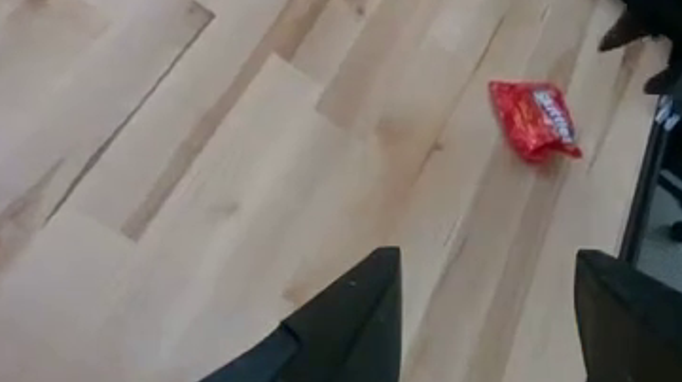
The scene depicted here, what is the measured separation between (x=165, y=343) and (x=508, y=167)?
0.274m

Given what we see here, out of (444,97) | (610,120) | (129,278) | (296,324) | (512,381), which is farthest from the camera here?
(610,120)

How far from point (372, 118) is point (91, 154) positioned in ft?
0.592

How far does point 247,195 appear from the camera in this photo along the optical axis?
0.398 metres

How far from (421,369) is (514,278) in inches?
3.97

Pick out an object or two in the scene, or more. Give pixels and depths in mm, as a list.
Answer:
- red packet [535, 121]: 479 mm

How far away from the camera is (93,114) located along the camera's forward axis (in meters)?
0.381

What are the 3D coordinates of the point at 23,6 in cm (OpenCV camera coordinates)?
(-18.4, -10.9, 38.6)

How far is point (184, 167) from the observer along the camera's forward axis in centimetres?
39.0

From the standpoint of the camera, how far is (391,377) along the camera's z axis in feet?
0.299

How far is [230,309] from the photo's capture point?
37.6 cm

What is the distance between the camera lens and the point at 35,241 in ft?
1.161

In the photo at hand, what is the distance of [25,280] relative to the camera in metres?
0.348

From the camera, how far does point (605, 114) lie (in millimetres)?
526

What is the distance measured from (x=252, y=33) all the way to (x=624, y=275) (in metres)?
0.377

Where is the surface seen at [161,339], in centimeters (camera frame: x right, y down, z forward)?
(-9.7, 8.2, 36.0)

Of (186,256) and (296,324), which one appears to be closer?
(296,324)

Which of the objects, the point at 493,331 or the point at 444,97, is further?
the point at 444,97
